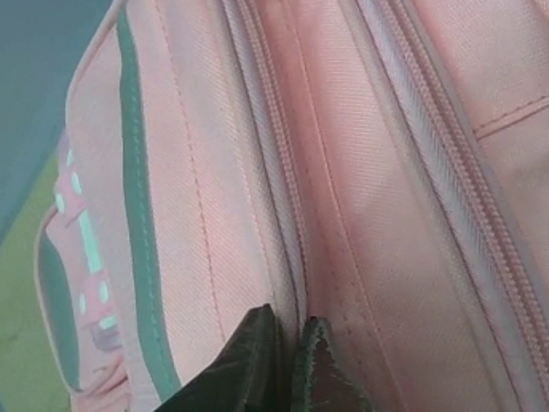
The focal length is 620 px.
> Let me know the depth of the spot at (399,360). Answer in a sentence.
The spot at (399,360) has a depth from the camera of 14.1 cm.
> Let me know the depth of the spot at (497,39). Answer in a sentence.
The spot at (497,39) has a depth from the camera of 14.7 cm.
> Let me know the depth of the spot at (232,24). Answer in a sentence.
The spot at (232,24) has a depth from the camera of 15.4 cm.
